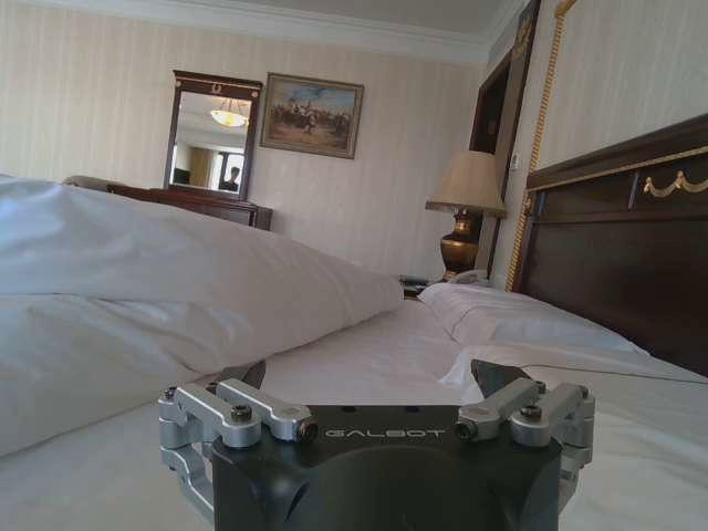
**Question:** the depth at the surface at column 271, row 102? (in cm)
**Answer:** roughly 357.4 cm

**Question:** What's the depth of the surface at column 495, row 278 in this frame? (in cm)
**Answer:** roughly 235.2 cm

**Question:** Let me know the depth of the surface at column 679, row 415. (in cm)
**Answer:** roughly 49.3 cm

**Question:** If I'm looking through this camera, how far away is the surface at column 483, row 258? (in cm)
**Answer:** roughly 257.8 cm

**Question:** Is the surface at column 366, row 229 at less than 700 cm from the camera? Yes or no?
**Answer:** yes

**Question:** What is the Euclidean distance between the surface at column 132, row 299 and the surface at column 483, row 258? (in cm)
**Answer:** roughly 230.0 cm

